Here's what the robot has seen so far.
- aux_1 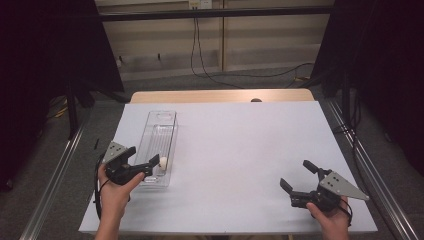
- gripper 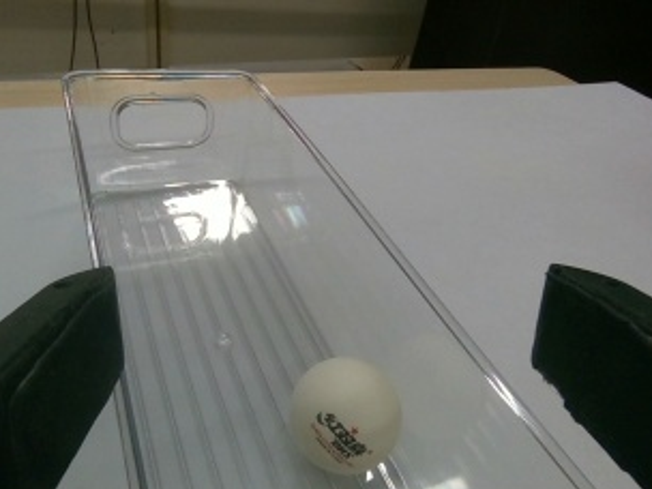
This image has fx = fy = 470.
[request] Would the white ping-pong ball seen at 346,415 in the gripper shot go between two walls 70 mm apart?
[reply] yes
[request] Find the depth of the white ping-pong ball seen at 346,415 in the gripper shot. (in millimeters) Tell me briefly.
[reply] It's roughly 154 mm from the lens.
